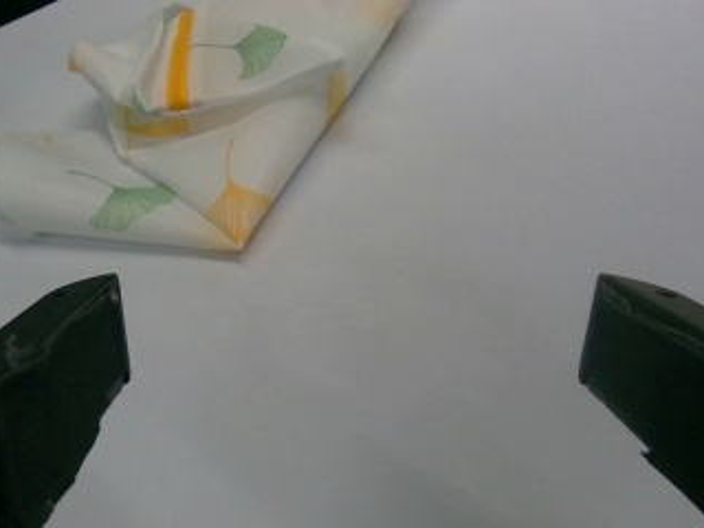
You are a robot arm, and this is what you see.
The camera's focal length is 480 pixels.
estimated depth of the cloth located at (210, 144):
24.9 cm
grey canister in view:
no
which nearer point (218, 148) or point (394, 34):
point (218, 148)
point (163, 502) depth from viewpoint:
15.4 cm
